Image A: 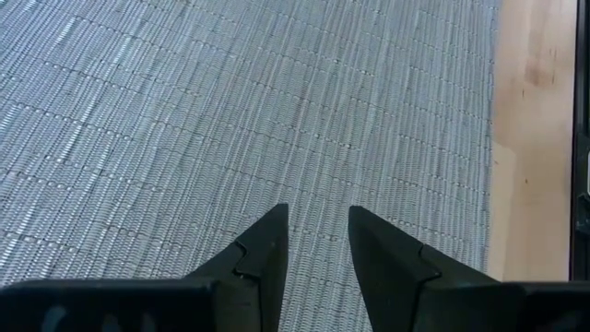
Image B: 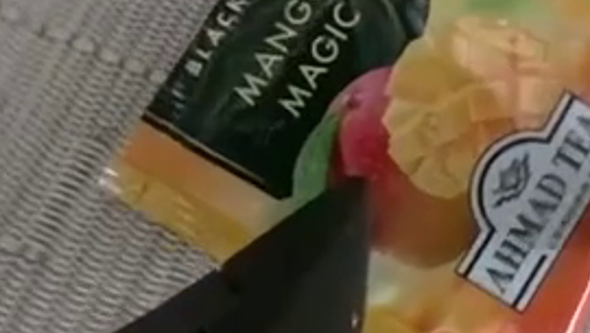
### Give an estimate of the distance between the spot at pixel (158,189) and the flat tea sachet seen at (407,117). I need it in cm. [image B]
3.9 cm

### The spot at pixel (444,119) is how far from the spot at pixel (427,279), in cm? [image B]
2.4 cm

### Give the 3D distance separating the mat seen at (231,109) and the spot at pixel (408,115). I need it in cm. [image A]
13.2 cm

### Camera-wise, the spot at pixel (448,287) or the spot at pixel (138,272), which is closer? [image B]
the spot at pixel (448,287)

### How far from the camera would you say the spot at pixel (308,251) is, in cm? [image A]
18.7 cm

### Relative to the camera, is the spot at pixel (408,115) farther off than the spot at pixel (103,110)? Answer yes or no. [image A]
yes

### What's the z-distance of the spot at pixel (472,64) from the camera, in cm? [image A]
24.2 cm

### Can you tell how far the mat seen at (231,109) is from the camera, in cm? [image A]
20.0 cm

